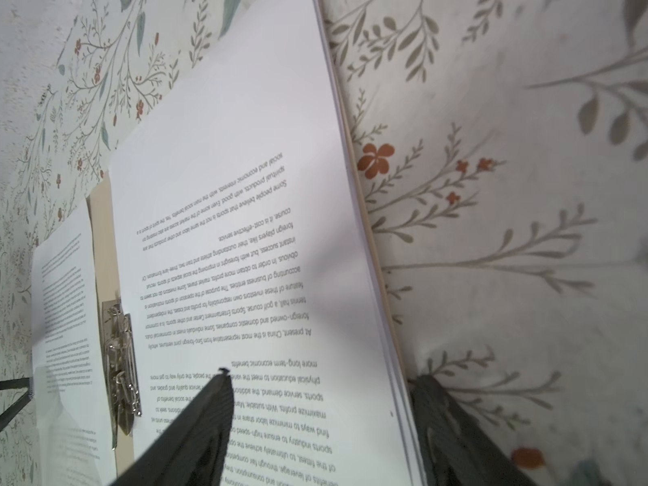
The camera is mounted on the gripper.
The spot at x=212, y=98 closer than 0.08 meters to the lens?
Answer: no
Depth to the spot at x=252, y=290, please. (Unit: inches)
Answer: That's 5.5 inches.
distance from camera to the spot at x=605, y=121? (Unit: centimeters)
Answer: 7.3 centimeters, roughly.
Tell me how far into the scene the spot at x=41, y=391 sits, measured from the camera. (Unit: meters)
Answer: 0.351 meters or so.
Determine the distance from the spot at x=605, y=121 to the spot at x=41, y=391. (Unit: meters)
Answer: Around 0.559 meters, point to point.
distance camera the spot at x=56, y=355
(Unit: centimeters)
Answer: Depth: 32.0 centimeters.
